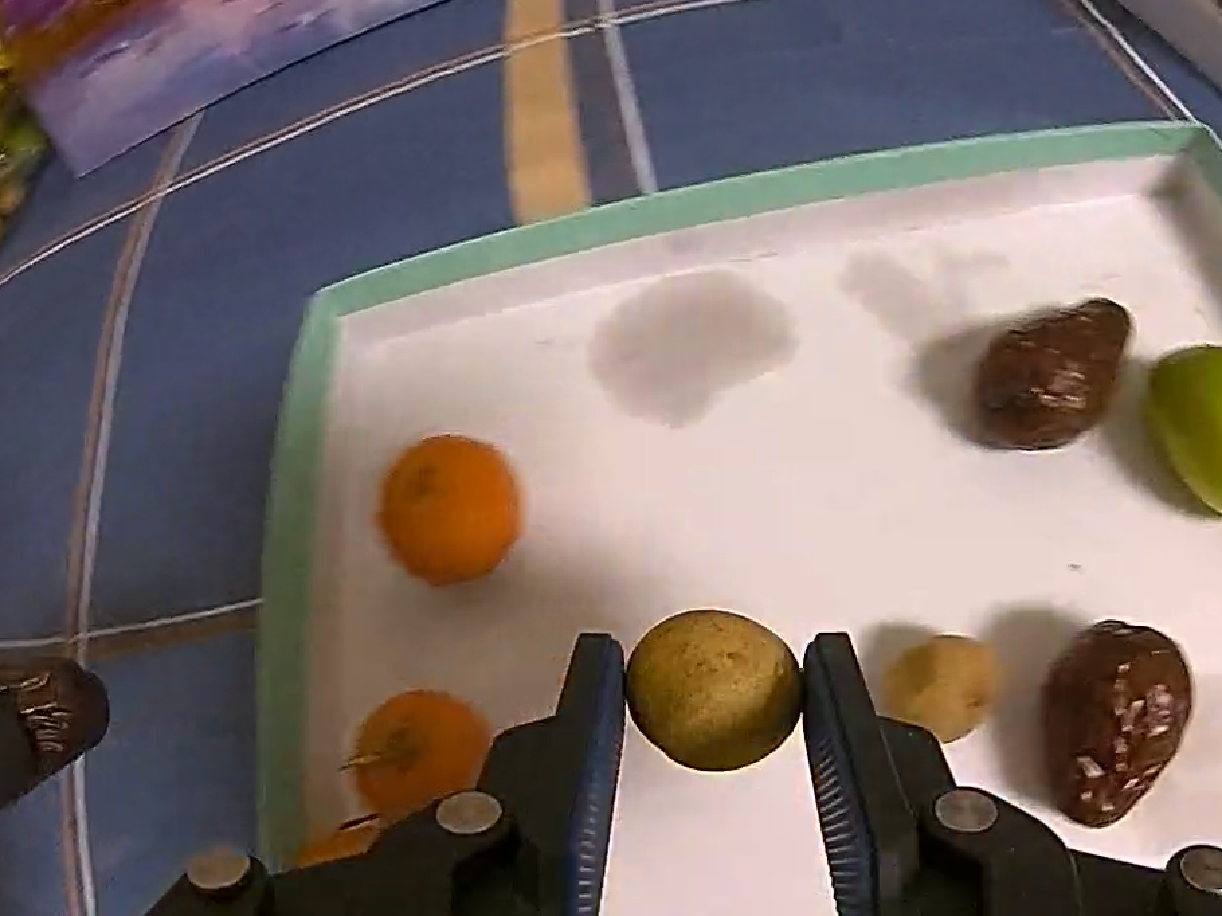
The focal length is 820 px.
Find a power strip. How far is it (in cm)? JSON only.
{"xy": [1219, 22], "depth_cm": 23.8}
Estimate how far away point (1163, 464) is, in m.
0.195
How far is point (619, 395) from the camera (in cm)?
23.2
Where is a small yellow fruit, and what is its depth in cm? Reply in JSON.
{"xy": [937, 687], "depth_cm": 16.3}
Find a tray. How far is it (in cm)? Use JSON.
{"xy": [843, 237], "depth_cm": 24.2}
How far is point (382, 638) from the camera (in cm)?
21.1
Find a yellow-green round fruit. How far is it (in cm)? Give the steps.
Location: (716, 689)
Endpoints: (713, 610), (713, 771)
Size in pixels = 771 − 610 = 161 px
Actual size ≈ 2.4 cm
Depth = focal length × actual size ÷ size in pixels = 820 × 2.4 ÷ 161 = 12.2 cm
